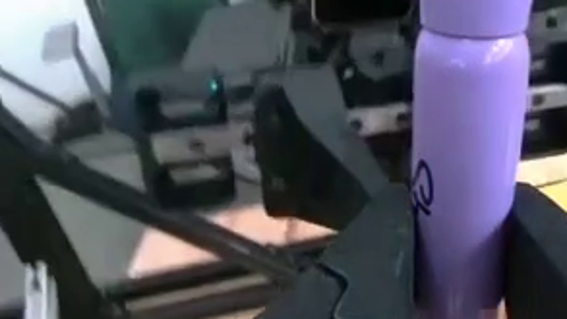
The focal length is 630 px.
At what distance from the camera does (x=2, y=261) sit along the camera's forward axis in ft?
9.415

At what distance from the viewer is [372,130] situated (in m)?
0.248

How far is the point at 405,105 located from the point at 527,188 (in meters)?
0.150

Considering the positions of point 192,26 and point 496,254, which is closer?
point 496,254

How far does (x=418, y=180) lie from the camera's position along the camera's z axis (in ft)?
0.292

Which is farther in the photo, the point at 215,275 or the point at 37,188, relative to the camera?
the point at 215,275

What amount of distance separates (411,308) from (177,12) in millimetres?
2527

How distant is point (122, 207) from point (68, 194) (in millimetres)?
72

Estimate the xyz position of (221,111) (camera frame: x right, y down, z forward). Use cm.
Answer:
(-2.2, -1.8, 24.2)

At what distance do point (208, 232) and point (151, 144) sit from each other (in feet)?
1.231

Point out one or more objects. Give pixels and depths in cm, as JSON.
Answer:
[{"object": "purple marker", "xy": [477, 43], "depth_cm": 7.6}]

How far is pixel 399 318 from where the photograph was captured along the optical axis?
0.076 metres

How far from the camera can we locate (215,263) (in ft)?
2.353

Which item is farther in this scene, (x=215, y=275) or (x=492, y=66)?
(x=215, y=275)

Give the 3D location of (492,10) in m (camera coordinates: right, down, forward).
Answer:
(0.026, -0.018, 0.073)

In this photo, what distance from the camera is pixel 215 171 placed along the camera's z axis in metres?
0.249

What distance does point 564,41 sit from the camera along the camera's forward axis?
0.240m

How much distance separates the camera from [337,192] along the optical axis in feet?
0.626
